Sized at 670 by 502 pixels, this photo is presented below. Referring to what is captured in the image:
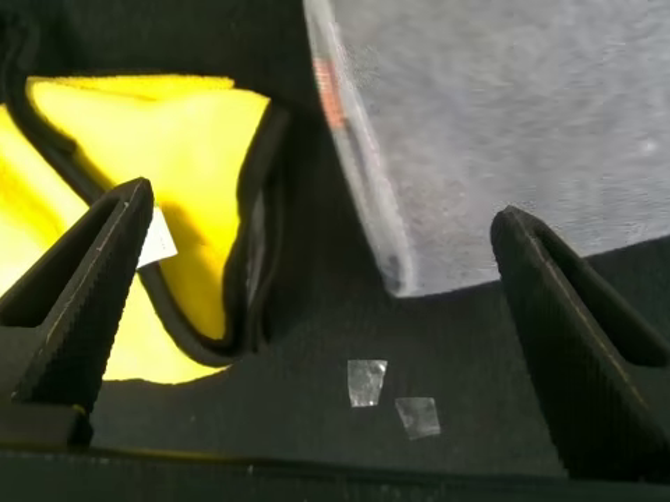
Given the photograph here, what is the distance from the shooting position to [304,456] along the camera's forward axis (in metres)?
0.252

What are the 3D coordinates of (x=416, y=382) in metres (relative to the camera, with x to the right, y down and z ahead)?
(0.042, 0.069, 0.242)

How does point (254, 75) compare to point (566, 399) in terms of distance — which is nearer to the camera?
point (566, 399)

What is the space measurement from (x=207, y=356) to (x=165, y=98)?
0.107 metres

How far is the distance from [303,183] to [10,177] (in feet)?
0.406

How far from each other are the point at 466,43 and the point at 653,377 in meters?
0.161

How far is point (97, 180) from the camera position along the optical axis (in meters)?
0.184

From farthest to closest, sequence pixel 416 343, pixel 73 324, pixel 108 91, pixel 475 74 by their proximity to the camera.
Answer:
1. pixel 416 343
2. pixel 475 74
3. pixel 108 91
4. pixel 73 324

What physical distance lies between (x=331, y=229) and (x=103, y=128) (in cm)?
11.1

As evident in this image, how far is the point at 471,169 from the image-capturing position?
0.693 ft

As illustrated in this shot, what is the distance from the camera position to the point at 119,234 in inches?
3.68

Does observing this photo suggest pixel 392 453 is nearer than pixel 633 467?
No

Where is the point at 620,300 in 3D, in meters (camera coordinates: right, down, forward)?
(0.055, 0.010, 0.094)

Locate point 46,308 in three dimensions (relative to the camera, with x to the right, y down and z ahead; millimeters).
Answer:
(-52, 11, 76)

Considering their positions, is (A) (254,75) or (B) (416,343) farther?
(B) (416,343)

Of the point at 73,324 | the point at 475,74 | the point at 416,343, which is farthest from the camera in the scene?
the point at 416,343

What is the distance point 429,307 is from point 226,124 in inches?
5.21

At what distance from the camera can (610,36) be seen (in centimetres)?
20.0

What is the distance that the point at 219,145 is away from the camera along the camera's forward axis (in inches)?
6.93

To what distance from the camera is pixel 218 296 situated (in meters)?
0.191

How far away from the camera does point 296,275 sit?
226 mm

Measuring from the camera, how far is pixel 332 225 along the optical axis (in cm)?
22.1

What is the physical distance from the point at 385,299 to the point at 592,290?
13.8 centimetres
